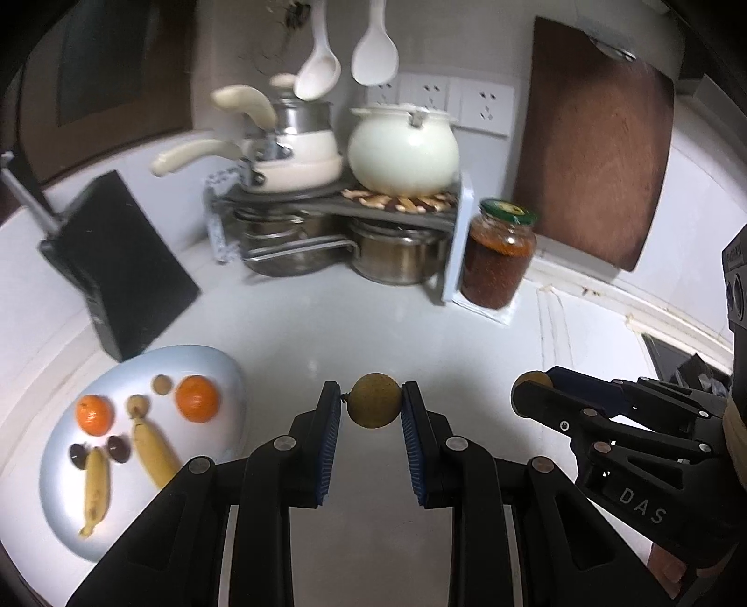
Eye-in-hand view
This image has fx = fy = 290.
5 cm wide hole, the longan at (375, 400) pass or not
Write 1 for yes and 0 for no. 1
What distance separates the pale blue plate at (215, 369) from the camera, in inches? 10.6 in
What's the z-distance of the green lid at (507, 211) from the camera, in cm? 32.0 cm
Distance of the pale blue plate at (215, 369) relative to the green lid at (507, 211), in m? 0.392 m
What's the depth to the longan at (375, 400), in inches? 4.3 in
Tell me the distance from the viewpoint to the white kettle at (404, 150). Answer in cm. 31.1 cm
